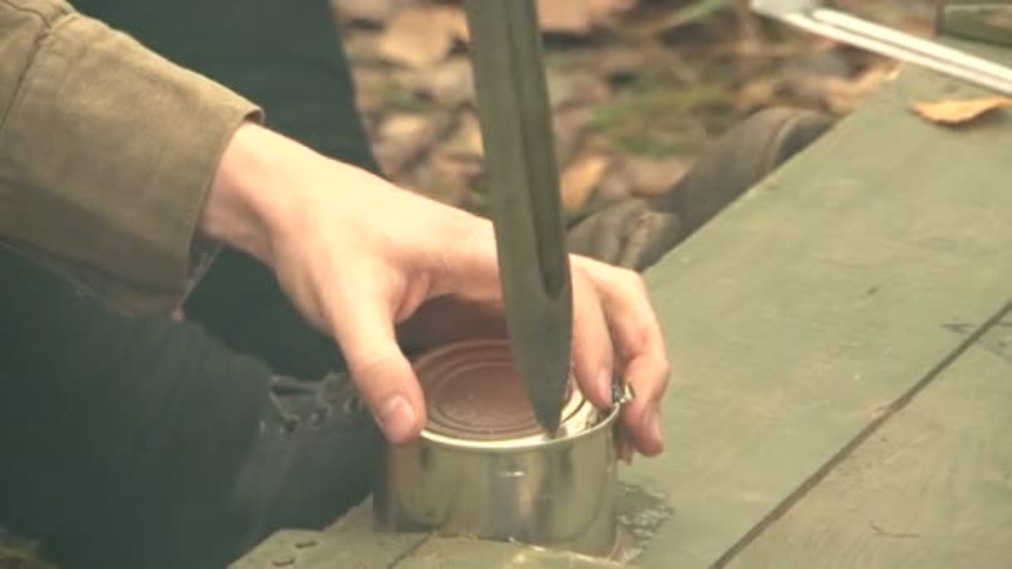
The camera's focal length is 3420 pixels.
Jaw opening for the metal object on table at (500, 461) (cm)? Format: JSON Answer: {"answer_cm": 8}
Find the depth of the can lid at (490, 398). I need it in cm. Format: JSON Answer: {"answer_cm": 127}
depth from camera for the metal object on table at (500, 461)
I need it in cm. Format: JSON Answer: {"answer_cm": 124}
